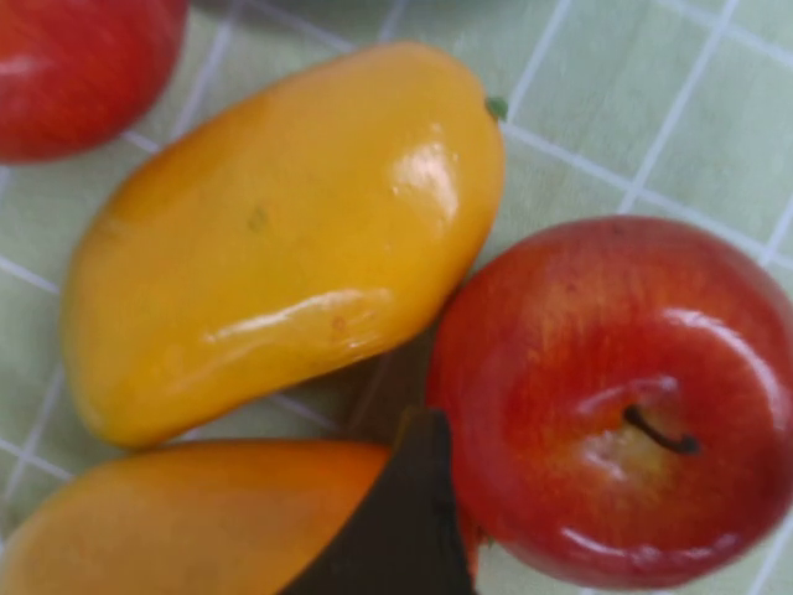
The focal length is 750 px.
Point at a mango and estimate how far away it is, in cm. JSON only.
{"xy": [295, 238], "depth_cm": 15.4}
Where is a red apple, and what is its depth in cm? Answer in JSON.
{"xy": [87, 65], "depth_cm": 15.9}
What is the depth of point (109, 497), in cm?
17.1
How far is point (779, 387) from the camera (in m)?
0.136
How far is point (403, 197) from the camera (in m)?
0.153
